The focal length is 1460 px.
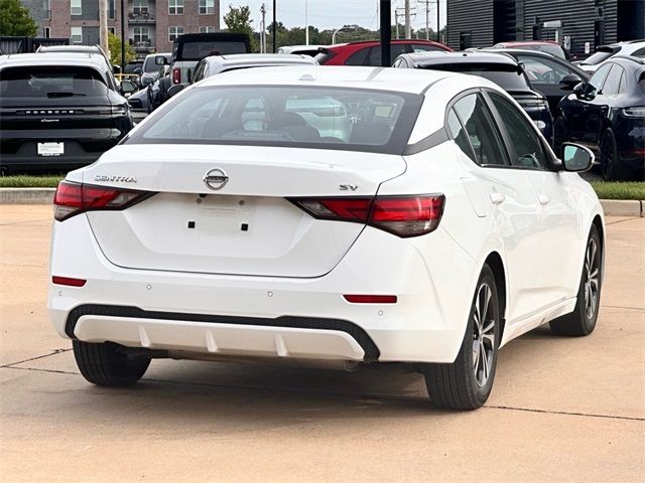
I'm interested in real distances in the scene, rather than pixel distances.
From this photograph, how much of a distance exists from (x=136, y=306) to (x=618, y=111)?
12.0 m

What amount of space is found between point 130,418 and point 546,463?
6.17 ft

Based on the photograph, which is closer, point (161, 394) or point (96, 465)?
point (96, 465)

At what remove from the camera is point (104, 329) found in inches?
246

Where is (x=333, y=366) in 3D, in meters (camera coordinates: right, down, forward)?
(0.05, 0.53, 6.21)

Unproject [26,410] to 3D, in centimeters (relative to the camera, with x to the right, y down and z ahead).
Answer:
(-134, 77, 662)

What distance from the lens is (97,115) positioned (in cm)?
1766

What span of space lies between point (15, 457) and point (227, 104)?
2017 mm

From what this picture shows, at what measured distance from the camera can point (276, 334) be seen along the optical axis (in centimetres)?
595

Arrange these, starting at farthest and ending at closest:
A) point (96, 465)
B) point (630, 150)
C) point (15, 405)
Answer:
1. point (630, 150)
2. point (15, 405)
3. point (96, 465)

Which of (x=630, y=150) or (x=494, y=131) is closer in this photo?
(x=494, y=131)

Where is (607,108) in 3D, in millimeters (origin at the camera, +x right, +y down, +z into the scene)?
(3428, -1608, 17578)

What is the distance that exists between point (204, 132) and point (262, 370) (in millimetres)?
1534

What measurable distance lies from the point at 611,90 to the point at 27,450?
13.4 m

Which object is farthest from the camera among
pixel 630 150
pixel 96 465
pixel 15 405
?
pixel 630 150

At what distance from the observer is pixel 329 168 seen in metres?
6.00

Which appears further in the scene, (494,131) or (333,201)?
(494,131)

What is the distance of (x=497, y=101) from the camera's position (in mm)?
7762

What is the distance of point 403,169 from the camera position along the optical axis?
612 cm

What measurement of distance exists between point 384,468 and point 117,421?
139 centimetres

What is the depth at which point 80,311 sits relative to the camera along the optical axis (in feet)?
20.6

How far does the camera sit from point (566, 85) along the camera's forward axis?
19766mm

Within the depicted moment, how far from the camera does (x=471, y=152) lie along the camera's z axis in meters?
6.89
